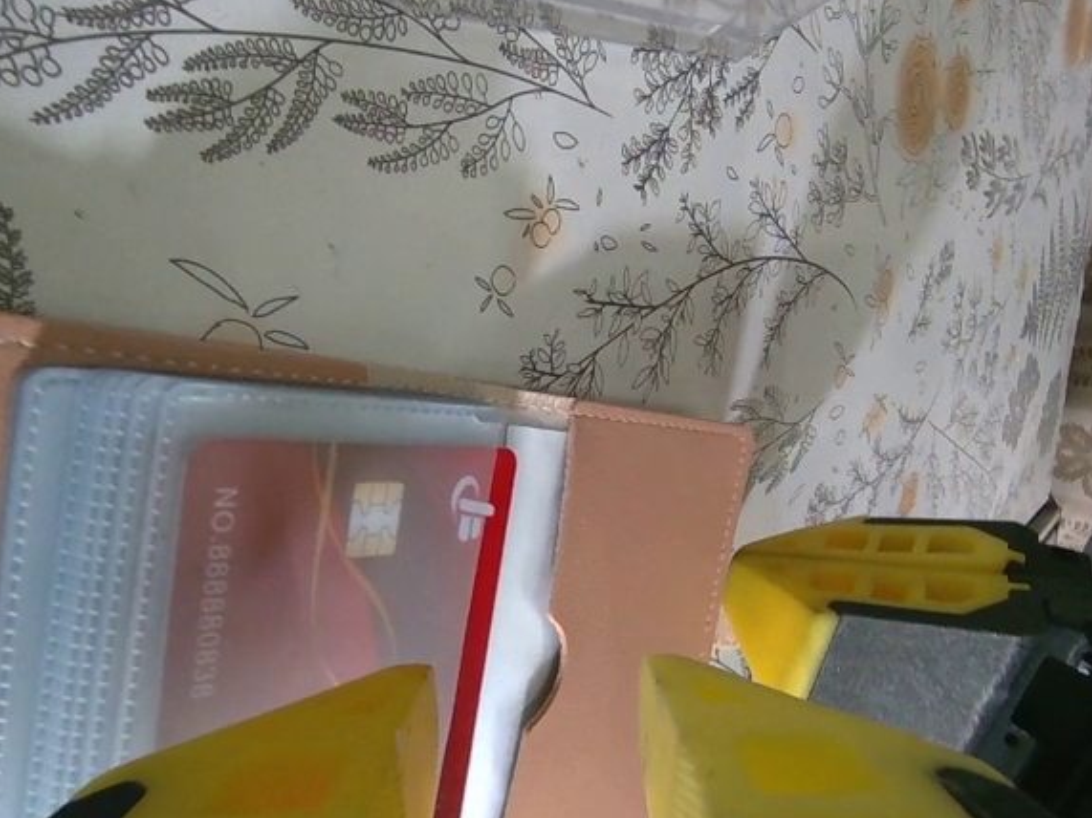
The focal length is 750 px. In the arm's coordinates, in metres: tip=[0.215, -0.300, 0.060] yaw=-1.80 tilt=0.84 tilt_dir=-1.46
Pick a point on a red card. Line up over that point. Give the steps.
Red card: at (347, 557)
Going straight down, the gripper lands at: (391, 619)
Offset right in the image ~ -0.007 m
Offset up in the image ~ 0.013 m
Image right, in the arm's axes = (cos(yaw), sin(yaw)) = (cos(-1.80), sin(-1.80)) = (-0.227, -0.974)
Image up, in the arm's axes = (-sin(yaw), cos(yaw)) = (0.974, -0.227)
Move = offset right * image right + offset up * image up = -0.007 * (-0.227, -0.974) + 0.013 * (0.974, -0.227) = (0.014, 0.004) m
Target = tip + move = (0.215, -0.300) + (0.014, 0.004) = (0.229, -0.296) m
Distance to move = sqrt(0.014**2 + 0.004**2) = 0.015 m
Lined up to begin with (within 0.02 m)? 0.015 < 0.02, so yes
